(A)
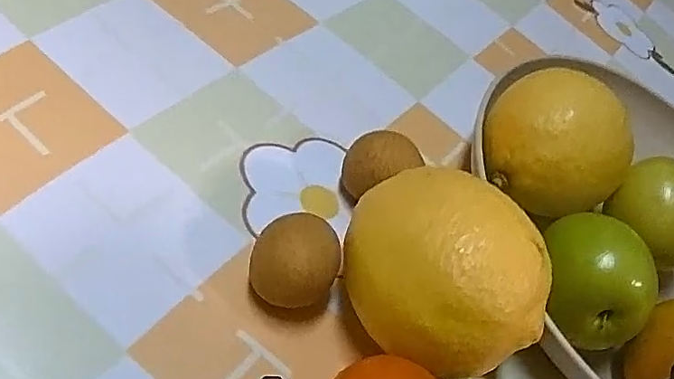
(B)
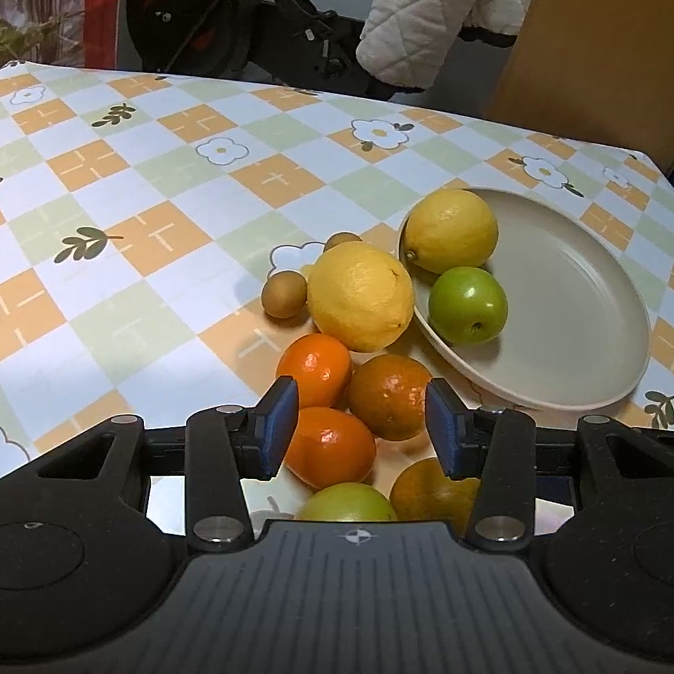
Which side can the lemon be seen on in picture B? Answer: right
